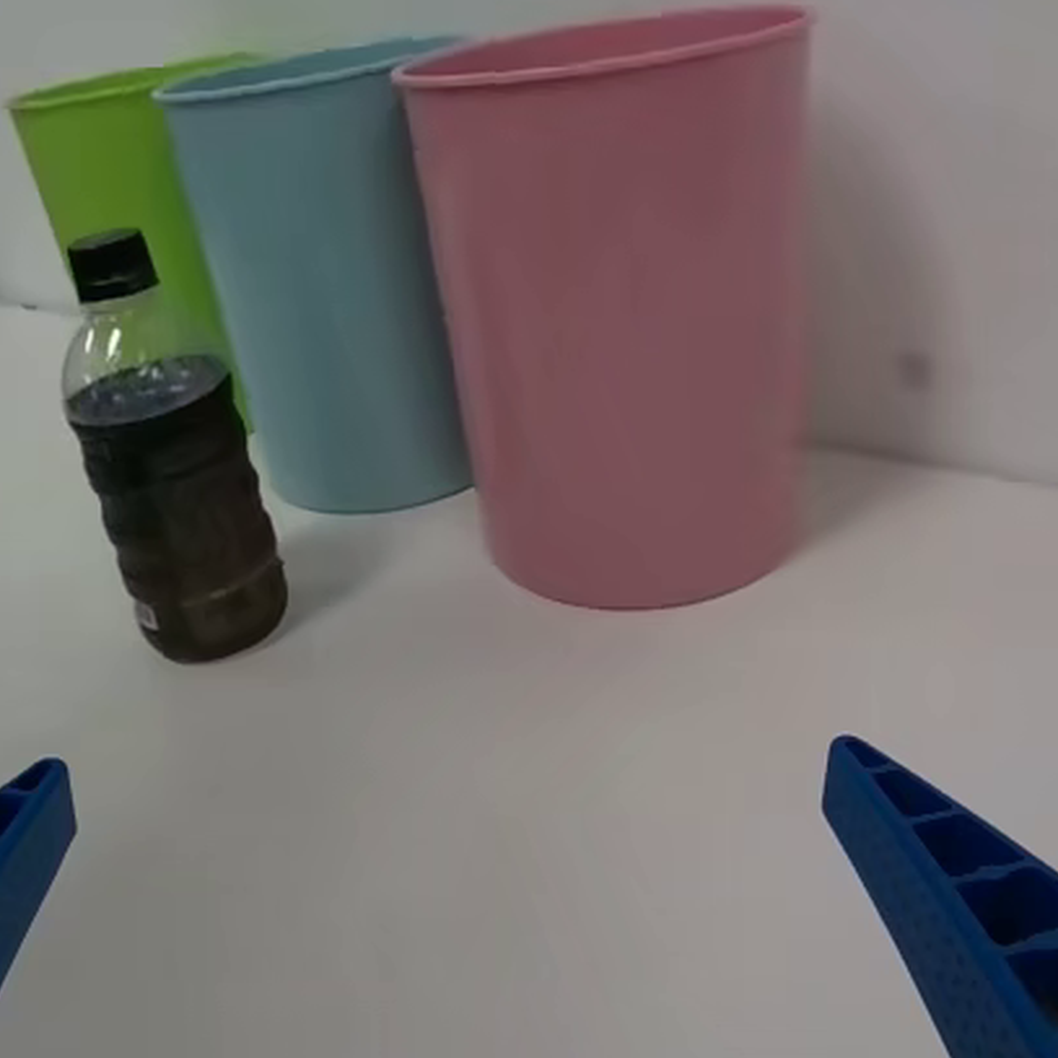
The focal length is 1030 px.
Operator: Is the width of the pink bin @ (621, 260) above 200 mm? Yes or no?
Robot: no
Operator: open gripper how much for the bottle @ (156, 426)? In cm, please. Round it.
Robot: 7
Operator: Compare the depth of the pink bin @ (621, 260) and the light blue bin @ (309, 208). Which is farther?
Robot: light blue bin
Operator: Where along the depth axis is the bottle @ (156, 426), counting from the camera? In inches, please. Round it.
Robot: 16
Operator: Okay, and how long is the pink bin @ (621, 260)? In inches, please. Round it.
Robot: 10
